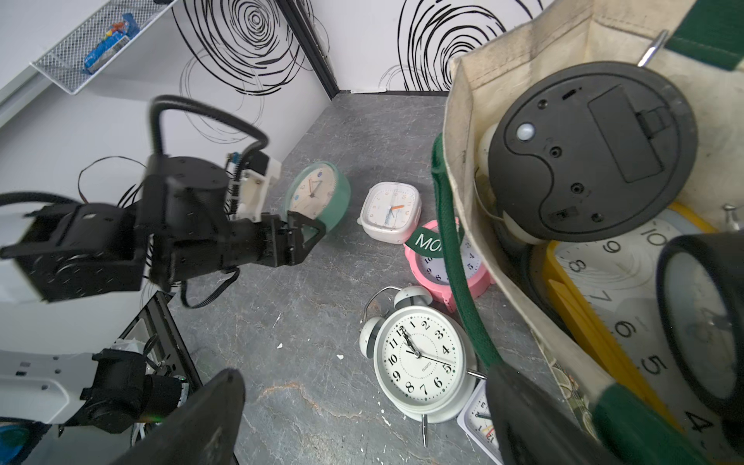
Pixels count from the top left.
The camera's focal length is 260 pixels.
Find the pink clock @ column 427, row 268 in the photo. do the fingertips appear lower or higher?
lower
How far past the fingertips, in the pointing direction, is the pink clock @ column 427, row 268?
roughly 237mm
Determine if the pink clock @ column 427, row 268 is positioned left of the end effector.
no
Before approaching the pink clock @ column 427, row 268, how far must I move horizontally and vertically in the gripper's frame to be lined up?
right 84mm, then down 115mm
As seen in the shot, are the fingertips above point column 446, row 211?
no
